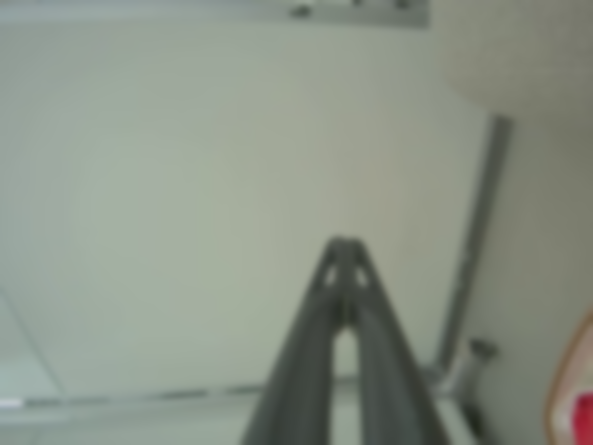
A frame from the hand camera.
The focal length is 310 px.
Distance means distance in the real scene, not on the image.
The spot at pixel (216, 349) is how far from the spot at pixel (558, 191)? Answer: Somewhere around 36.7 inches.
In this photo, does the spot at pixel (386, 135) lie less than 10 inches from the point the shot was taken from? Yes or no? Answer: No
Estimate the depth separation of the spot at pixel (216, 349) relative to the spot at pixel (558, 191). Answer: 13.5 inches more distance.
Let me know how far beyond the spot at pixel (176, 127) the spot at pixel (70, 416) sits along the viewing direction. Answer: That's about 9.4 inches.
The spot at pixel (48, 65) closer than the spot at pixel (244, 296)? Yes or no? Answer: Yes
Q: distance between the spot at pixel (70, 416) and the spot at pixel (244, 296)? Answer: Roughly 25.8 inches.
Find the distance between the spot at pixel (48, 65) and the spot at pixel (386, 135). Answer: They're about 26.1 inches apart.
